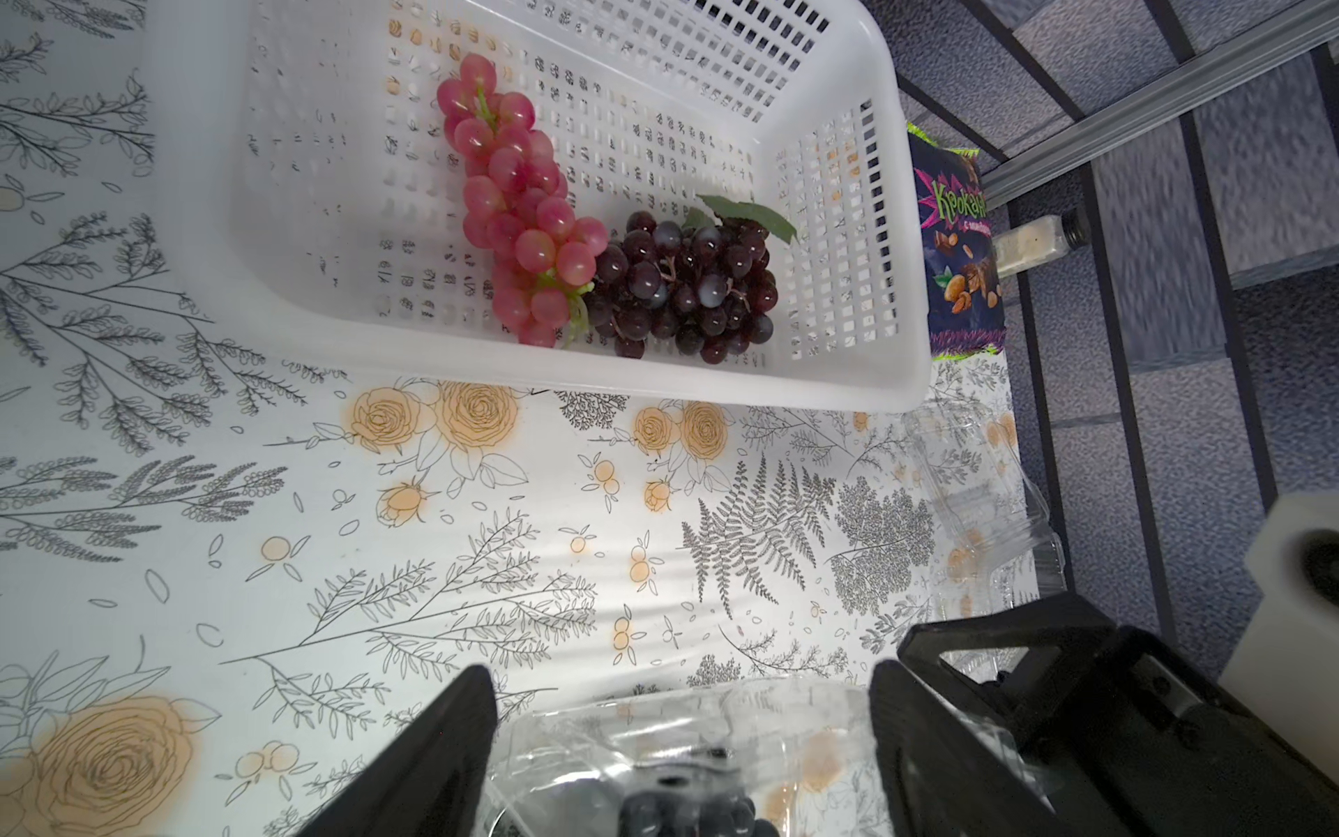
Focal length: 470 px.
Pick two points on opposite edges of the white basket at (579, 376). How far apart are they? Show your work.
Real size ≈ 36.0 cm
Edges: (157, 206), (917, 206)
Apparent size = 917 - 157 = 760 px
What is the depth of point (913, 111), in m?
0.557
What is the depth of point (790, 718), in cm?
33.0
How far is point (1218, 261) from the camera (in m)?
0.500
